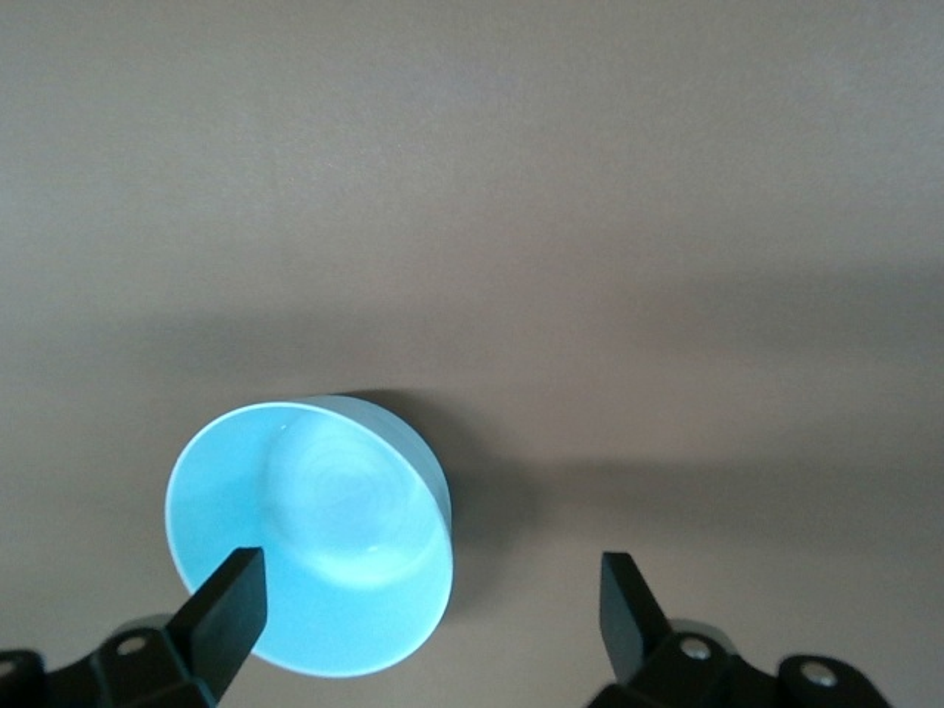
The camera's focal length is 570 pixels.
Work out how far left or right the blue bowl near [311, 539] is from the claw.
67 millimeters left

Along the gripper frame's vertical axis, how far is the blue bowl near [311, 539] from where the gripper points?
40 millimeters down

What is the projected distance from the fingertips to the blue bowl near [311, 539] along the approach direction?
106 millimeters

